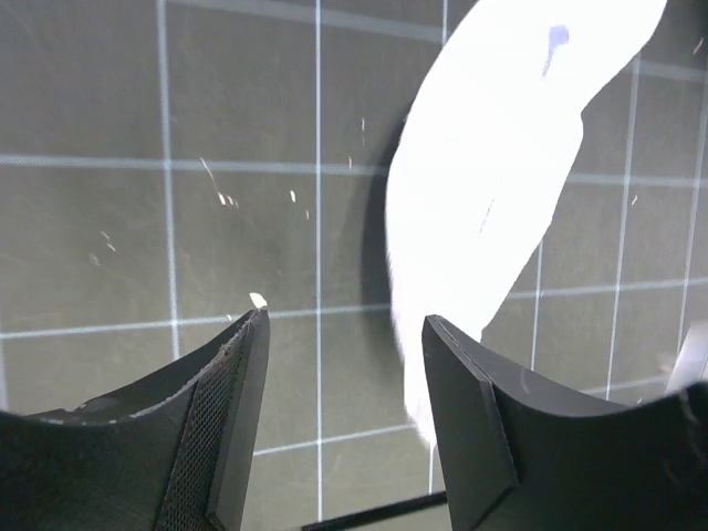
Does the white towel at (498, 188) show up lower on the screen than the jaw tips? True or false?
False.
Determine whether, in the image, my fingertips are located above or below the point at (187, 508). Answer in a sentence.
In the image, the fingertips are above the point at (187, 508).
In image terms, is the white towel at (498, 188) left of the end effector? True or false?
False
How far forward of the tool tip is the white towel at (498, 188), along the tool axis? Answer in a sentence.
Counting only the direction the gripper points, the white towel at (498, 188) is ahead of the jaw tips by 208 mm.
